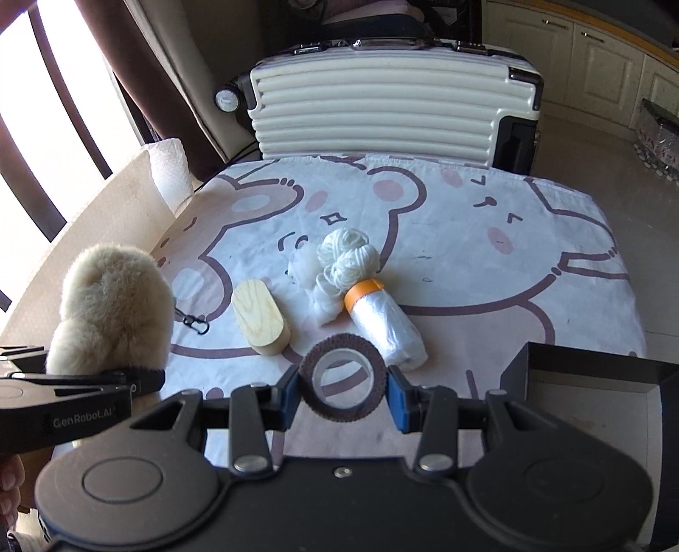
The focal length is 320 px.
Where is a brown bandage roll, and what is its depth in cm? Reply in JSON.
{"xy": [340, 347], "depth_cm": 13.1}
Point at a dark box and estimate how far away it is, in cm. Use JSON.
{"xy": [604, 390], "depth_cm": 22.9}
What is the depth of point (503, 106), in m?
0.360
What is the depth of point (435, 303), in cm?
32.2
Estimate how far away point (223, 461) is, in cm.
25.2
